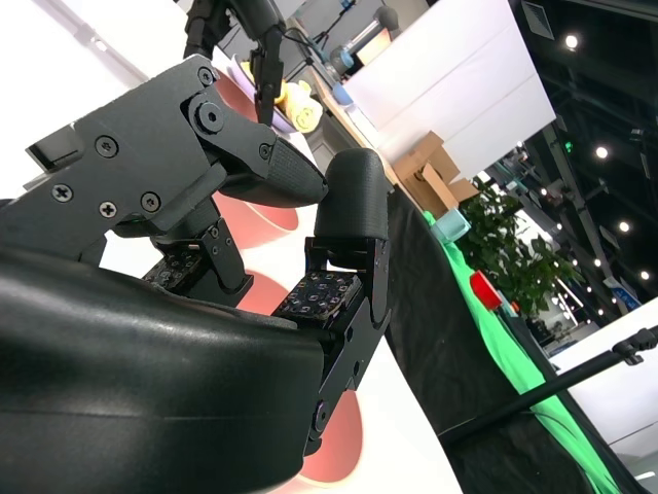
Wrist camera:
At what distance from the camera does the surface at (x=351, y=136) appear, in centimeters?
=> 181.0 centimeters
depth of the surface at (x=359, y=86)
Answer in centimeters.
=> 204.2 centimeters
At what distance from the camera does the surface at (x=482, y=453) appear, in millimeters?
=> 767 millimeters
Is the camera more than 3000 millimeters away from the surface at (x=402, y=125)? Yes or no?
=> no
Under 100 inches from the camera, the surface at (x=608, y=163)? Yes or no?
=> no
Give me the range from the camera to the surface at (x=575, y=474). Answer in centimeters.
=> 67.5 centimeters
